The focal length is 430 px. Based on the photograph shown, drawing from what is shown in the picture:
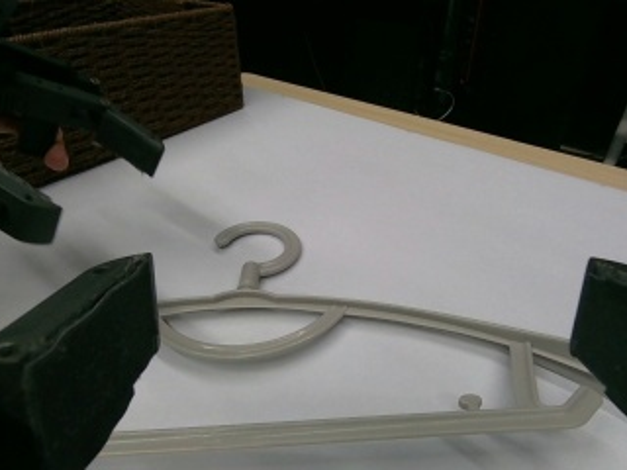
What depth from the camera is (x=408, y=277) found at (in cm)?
29.1

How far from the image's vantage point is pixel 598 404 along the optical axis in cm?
19.4

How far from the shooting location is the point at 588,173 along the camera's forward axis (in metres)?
0.436

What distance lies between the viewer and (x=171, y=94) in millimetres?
472

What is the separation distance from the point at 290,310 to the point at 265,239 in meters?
0.078

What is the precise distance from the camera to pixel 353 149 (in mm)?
450

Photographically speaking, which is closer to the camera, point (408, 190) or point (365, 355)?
point (365, 355)

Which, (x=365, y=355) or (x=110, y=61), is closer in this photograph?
(x=365, y=355)

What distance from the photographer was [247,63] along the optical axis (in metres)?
1.550

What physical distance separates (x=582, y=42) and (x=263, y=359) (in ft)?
4.772

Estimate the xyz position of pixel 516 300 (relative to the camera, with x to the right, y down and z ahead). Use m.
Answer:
(0.129, 0.042, 0.268)

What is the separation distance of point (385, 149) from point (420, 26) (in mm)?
1108

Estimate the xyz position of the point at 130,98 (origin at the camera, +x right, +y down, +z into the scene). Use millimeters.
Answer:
(-187, -139, 437)

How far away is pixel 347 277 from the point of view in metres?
0.293

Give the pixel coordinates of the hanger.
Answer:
[377,312]

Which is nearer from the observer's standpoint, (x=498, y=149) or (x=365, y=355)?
(x=365, y=355)

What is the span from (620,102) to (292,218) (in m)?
1.583

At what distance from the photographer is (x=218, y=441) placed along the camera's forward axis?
19.1 centimetres
